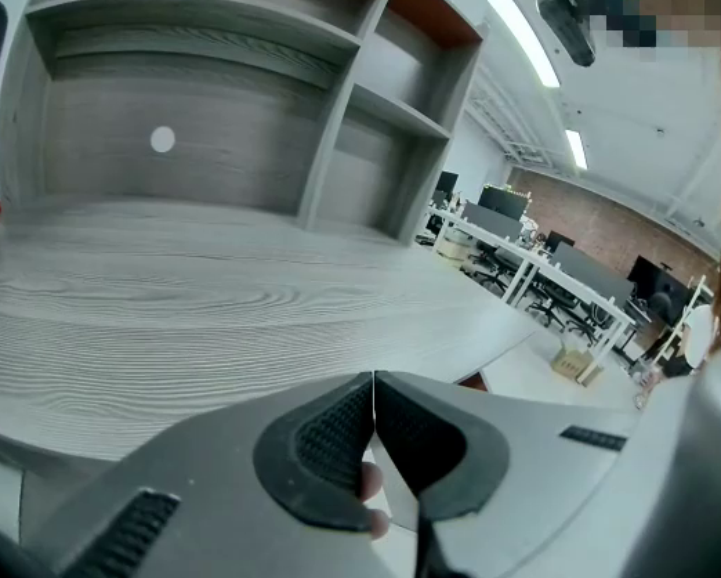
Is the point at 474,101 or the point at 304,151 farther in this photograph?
the point at 474,101

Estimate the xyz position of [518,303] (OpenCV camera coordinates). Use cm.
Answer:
(232.9, 25.3, 263.6)

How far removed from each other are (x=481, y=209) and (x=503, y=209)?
26.2 cm

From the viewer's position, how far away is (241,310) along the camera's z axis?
15.6cm

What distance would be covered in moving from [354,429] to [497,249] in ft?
11.155

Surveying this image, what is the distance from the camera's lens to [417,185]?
462mm

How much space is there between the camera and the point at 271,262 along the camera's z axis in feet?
0.769

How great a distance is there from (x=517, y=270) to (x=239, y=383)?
3.185 m

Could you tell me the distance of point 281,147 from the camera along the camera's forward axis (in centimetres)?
35.7

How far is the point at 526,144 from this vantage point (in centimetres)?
279.0

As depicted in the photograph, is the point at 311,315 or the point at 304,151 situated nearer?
the point at 311,315

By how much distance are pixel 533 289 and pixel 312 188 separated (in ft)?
12.625

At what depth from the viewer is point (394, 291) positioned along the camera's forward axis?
269 mm

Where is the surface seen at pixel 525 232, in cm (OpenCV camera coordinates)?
(238.4, -77.3, 245.3)

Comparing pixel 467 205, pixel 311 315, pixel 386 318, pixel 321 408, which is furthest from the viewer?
pixel 467 205

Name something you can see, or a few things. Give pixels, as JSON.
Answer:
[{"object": "brick-red wall", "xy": [615, 210]}]

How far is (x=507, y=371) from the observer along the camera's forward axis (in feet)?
4.245

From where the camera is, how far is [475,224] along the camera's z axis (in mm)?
2247
